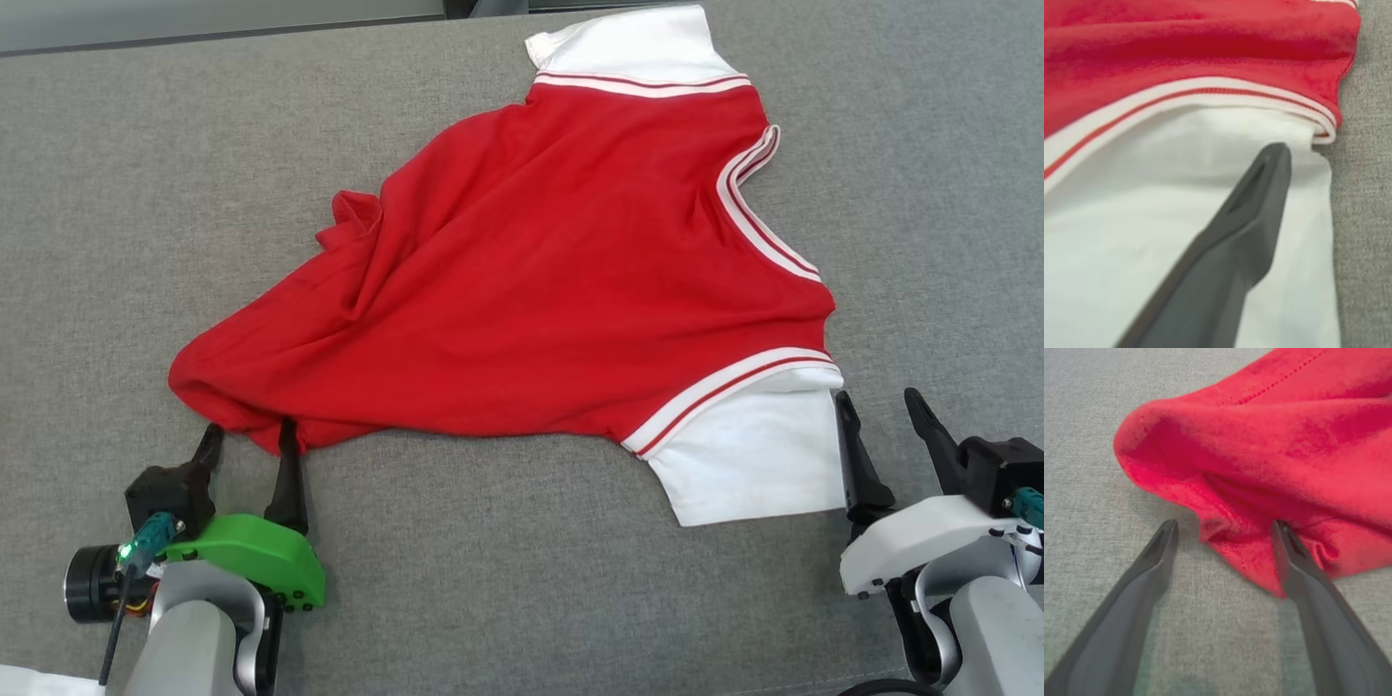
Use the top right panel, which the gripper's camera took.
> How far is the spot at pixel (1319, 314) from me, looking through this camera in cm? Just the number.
11.7
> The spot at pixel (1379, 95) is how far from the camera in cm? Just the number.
14.4
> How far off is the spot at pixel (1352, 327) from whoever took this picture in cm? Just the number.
11.3
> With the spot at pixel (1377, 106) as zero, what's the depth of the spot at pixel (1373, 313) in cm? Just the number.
-3.0
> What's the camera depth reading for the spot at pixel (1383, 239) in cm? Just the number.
12.0
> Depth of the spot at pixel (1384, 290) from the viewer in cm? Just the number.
11.4
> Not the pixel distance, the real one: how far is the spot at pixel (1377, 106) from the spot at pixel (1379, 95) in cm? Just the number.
0.5
